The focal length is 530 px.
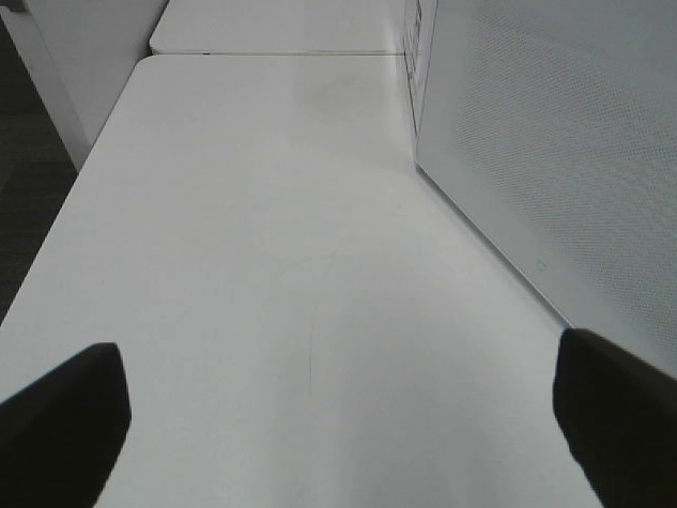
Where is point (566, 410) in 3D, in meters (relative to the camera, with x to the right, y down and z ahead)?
(0.050, 0.034, 0.118)

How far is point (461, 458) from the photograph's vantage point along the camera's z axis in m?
0.362

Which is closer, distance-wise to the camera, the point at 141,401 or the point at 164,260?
the point at 141,401

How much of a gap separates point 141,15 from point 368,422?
24.36 inches

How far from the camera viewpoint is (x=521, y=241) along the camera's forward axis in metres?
0.436

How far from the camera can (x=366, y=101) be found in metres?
0.637

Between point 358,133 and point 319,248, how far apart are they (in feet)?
0.585

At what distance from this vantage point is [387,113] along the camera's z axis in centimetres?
61.9

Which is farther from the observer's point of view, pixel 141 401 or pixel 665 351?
pixel 141 401

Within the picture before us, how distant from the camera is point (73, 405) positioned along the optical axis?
99 millimetres

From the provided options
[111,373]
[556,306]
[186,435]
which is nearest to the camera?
[111,373]

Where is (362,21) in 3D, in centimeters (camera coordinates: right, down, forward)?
(3.5, -34.2, 76.7)

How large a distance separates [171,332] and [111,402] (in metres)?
0.324

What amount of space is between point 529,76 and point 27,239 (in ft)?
4.774

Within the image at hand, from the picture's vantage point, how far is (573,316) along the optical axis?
0.409 metres

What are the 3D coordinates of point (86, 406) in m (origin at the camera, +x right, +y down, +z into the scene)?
(-0.049, 0.029, 0.104)

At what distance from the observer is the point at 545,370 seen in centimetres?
40.5

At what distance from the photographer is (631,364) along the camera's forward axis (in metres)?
0.100

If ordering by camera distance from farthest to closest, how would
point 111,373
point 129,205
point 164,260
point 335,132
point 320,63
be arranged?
point 320,63
point 335,132
point 129,205
point 164,260
point 111,373

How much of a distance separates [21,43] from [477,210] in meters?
0.447

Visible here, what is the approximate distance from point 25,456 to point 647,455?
0.102m

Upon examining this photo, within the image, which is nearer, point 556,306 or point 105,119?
point 556,306

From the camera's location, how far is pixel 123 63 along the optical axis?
2.142 feet
